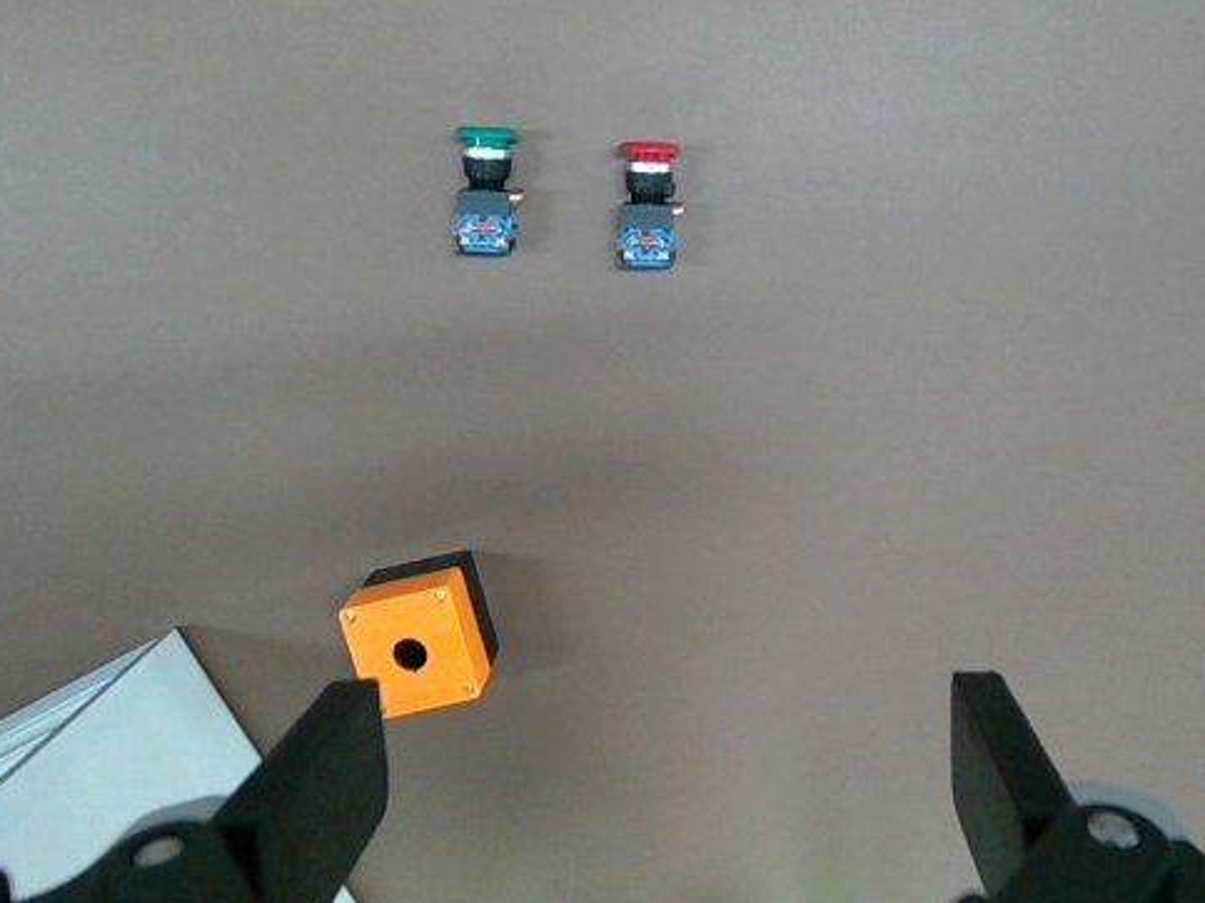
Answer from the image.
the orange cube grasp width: 9 cm
